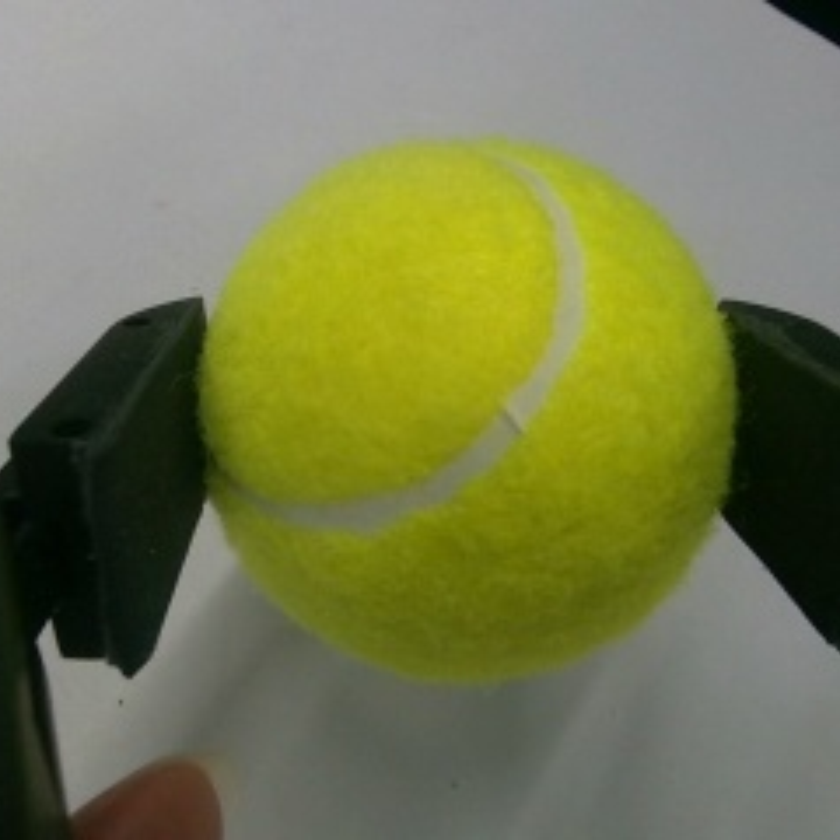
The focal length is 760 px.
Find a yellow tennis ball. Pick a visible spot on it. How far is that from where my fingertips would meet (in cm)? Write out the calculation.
Where the fingertips would meet: pixel (442, 387), depth ≈ 10.8 cm
Yellow tennis ball: pixel (463, 411), depth ≈ 6.1 cm
Ahead = object depth − fingertip depth = 6.1 − 10.8 = -4.7 cm
Right of the fingertips ≈ 0.0 cm
Down from the fingertips ≈ 0.4 cm
Distance = √(ahead² + right² + down²) = √((-4.7)² + 0.0² + 0.4²) = 4.7 cm
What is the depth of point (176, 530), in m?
0.089
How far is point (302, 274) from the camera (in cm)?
6.8
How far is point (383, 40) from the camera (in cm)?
21.7
